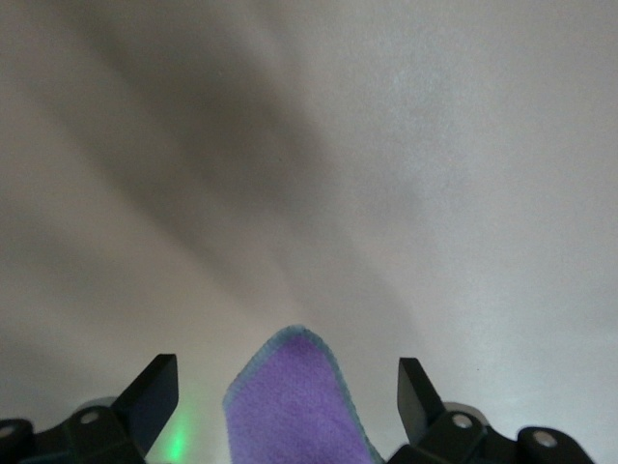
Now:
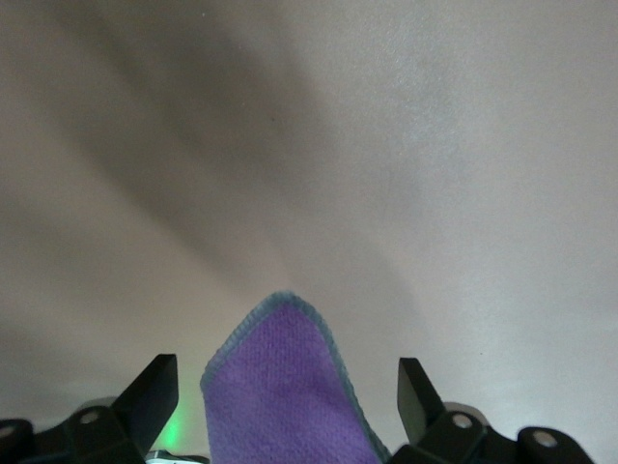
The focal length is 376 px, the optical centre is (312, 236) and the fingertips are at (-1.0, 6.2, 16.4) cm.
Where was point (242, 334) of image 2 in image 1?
[260, 361]
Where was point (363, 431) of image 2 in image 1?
[364, 446]
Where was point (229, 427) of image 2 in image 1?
[248, 442]
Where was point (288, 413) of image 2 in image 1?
[299, 429]
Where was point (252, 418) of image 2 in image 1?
[268, 434]
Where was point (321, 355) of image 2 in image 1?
[328, 379]
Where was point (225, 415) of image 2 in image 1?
[245, 431]
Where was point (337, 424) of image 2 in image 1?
[342, 440]
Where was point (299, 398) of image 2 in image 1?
[309, 417]
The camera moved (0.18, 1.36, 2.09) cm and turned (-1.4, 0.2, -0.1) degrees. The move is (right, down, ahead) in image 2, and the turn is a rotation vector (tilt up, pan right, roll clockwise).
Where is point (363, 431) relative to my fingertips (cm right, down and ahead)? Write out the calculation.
Match in image 1: (364, 446)
Lens distortion: small
With the camera's turn undone = (364, 446) rotated by (1.4, -0.2, 0.1) degrees = (362, 434)
Parallax in y = 434 − 431 = 3 px, too small to triangulate
Depth by eye ≈ 14.8 cm
Right of the camera = (x − centre x) × depth ÷ focal length = (363 − 312) × 14.8 ÷ 376 = 2.0 cm
Down from the camera = (y − centre y) × depth ÷ focal length = (431 − 236) × 14.8 ÷ 376 = 7.7 cm
Offset = (right, down, depth) − fingertips = (2.0, 7.7, 14.8) − (-1.0, 6.2, 16.4) = (3.0, 1.5, -1.6) cm
Between the fingers? maybe
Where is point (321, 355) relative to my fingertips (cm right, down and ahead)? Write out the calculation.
Match in image 1: (328, 379)
Lens distortion: small
With the camera's turn undone = (328, 379) rotated by (1.4, -0.2, 0.1) degrees = (326, 369)
Parallax in y = 369 − 355 = 14 px
Pixels from centre = 369 − 236 = 133 px
Depth = (focal length × move down − pixels from centre × move ahead) ÷ parallax = (376 × 1.36 − 133 × 2.09) ÷ 14 = (511.36 − 277.97) ÷ 14 = 233.39 ÷ 14 = 16.7 cm
Right of the camera = (x − centre x) × depth ÷ focal length = (321 − 312) × 16.7 ÷ 376 = 0.4 cm
Down from the camera = (y − centre y) × depth ÷ focal length = (355 − 236) × 16.7 ÷ 376 = 5.3 cm
Offset = (right, down, depth) − fingertips = (0.4, 5.3, 16.7) − (-1.0, 6.2, 16.4) = (1.4, -0.9, 0.3) cm
Between the fingers? yes
